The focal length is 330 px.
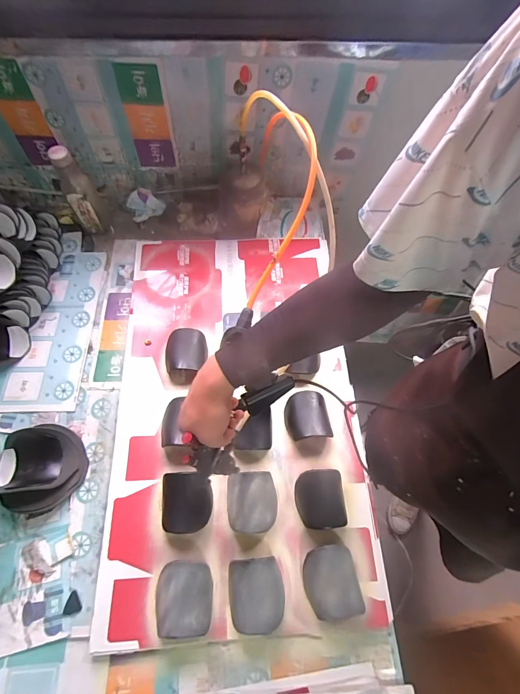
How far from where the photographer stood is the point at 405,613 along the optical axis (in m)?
1.233

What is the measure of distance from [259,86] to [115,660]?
1.075 meters

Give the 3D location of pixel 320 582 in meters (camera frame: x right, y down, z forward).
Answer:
(0.095, 0.368, 0.518)

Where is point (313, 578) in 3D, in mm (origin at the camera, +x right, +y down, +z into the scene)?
(85, 370, 529)

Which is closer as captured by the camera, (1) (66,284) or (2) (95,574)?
(2) (95,574)

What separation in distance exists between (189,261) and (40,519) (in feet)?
1.980

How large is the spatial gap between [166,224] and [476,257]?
0.796 metres

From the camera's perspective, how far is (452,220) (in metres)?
0.231

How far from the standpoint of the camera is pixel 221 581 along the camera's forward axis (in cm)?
53.6

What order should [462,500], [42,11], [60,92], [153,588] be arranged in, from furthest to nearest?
[60,92] → [42,11] → [153,588] → [462,500]

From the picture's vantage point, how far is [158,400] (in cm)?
66.7

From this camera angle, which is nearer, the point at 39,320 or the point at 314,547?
the point at 314,547

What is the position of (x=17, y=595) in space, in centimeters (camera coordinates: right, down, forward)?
(-39.3, 40.2, 53.7)

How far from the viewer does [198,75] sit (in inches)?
27.11

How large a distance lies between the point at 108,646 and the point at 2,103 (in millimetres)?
1063

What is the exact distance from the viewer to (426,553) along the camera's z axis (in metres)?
1.274

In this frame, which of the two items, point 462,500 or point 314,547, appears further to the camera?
point 314,547

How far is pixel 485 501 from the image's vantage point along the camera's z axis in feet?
1.279

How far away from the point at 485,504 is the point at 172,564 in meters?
0.452

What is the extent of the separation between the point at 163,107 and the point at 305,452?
807 mm

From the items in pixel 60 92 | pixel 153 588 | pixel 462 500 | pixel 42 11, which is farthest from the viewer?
pixel 60 92

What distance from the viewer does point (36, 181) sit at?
0.881 m

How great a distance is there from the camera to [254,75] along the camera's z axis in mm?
687
